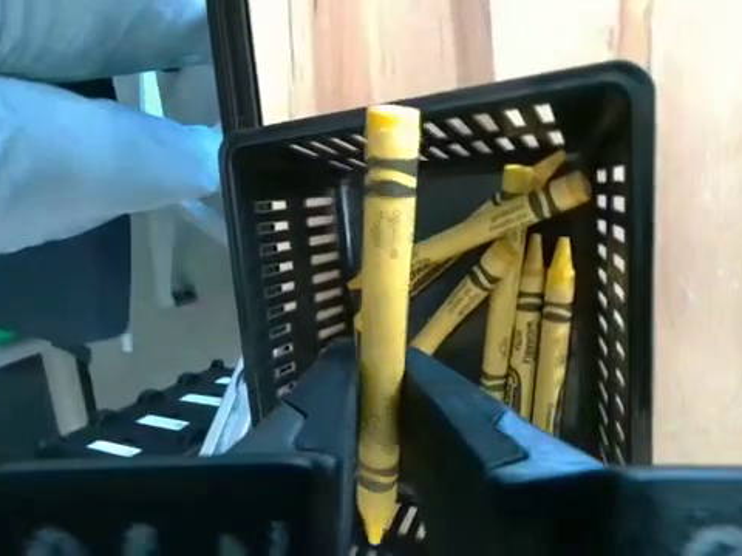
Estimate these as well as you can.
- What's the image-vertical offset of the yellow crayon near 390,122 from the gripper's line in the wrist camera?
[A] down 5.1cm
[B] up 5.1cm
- B
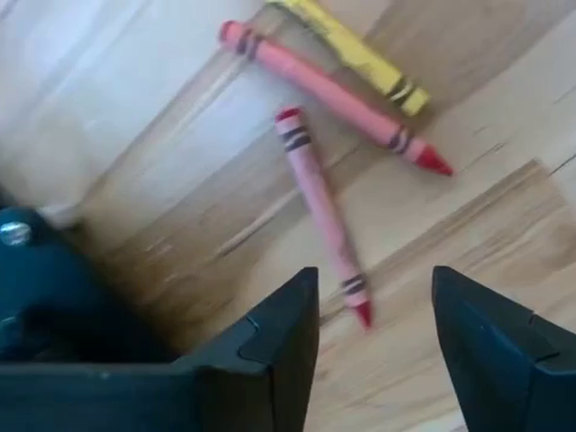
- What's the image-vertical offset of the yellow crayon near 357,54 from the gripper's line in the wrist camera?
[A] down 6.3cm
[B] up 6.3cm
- B
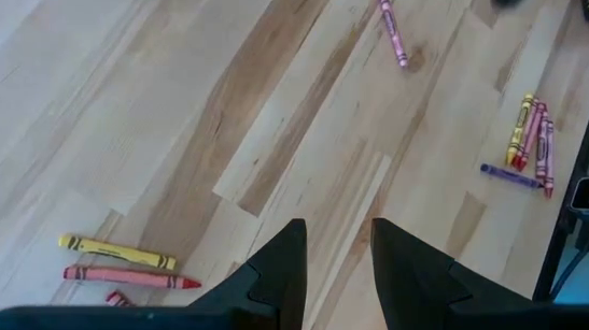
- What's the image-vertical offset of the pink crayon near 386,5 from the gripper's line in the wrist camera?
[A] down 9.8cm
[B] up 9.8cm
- B
